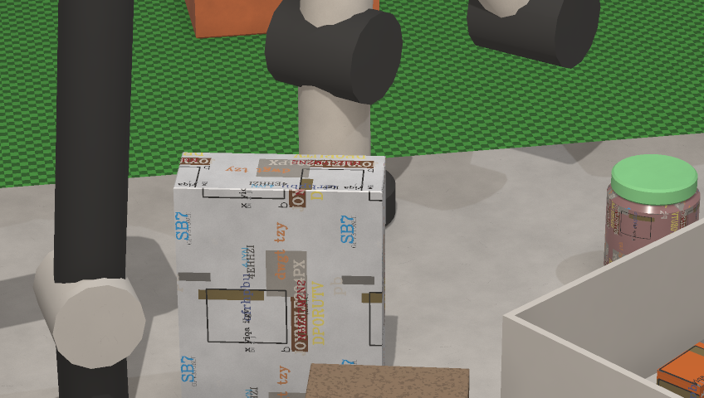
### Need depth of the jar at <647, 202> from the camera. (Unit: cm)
~212 centimeters

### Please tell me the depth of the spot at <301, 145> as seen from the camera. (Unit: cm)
~224 centimeters

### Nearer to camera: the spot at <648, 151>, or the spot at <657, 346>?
the spot at <657, 346>

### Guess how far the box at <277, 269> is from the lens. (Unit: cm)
~192 centimeters

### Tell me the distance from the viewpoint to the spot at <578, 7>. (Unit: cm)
~223 centimeters

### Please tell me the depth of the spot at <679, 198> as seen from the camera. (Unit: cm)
~212 centimeters

